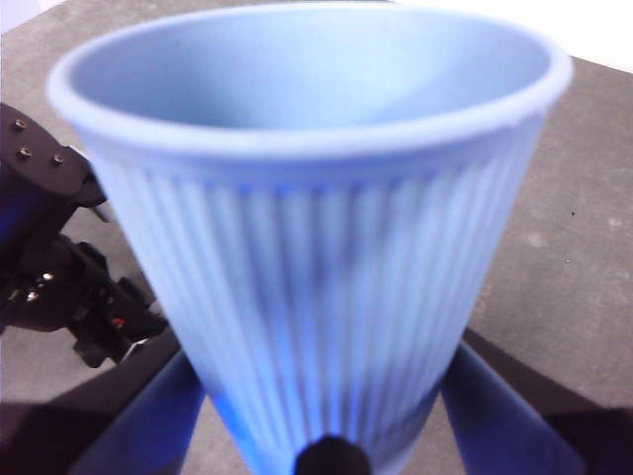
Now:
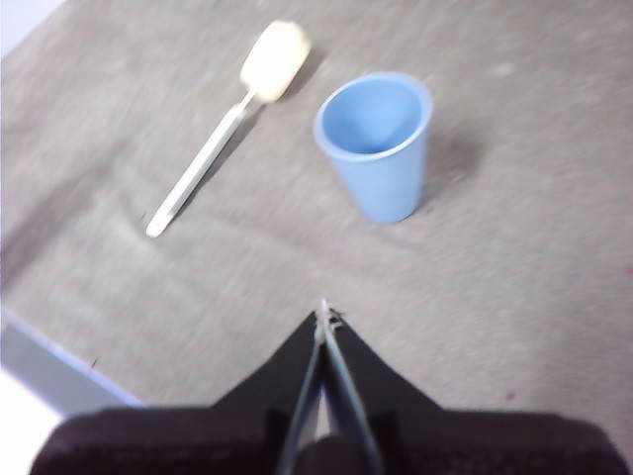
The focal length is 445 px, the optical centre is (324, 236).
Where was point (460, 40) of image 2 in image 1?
hidden
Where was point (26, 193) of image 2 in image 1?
out of view
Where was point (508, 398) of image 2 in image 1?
out of view
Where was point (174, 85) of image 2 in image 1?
hidden
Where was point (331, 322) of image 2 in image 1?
on the gripper
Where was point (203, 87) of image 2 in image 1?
hidden
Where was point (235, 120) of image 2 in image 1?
hidden
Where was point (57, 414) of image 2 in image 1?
out of view
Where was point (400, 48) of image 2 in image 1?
hidden
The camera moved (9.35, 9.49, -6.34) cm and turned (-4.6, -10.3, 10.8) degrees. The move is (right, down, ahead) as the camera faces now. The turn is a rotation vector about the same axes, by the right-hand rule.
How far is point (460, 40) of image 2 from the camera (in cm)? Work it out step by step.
Same point in image 1: hidden, so can't triangulate
Estimated depth ≈ 49.5 cm
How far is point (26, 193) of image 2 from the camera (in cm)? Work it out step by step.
Same point in image 1: out of view, so can't triangulate
Estimated depth ≈ 53.9 cm
